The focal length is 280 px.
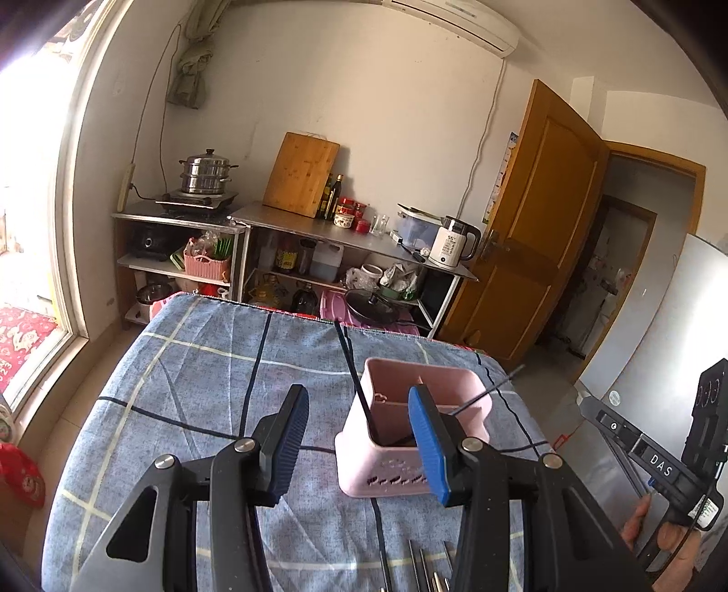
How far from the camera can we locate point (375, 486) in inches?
11.16

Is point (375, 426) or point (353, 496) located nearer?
point (375, 426)

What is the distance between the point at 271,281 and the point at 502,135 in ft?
5.681

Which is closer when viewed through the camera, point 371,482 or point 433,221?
point 371,482

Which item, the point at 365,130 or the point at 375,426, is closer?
the point at 375,426

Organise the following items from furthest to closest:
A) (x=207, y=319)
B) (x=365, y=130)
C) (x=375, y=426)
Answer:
1. (x=365, y=130)
2. (x=207, y=319)
3. (x=375, y=426)

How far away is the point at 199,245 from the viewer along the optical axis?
1105mm

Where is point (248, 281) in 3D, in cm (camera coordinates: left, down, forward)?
(57.5, -19.2, 134.0)

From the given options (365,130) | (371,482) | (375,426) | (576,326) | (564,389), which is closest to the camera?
(375,426)

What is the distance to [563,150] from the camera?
1.066 metres

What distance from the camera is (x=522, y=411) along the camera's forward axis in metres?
0.504

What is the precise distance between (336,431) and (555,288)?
1827mm

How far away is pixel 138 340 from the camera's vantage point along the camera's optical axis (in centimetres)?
36.1

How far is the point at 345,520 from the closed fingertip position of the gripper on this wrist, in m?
0.223

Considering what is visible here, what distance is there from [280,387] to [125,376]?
9.66 inches

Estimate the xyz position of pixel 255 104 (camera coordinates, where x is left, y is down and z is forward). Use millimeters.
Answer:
(581, -1190, 1129)

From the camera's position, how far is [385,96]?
1.199 m

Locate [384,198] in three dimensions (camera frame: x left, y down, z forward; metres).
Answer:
(-0.138, -0.695, 1.513)

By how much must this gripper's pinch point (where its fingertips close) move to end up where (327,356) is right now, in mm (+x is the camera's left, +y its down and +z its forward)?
(59, 32, 365)

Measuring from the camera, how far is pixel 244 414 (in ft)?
1.090

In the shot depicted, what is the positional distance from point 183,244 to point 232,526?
145.5 centimetres

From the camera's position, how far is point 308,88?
112.9cm

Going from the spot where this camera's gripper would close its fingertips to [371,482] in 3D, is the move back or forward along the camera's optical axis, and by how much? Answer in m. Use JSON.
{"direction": "forward", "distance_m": 0.148}

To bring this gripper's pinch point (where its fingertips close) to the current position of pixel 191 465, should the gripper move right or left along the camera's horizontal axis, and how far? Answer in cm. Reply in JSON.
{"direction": "left", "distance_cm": 5.3}

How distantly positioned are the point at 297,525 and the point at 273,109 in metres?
1.711

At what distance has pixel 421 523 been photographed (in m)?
0.264

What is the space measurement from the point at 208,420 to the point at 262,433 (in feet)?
0.932
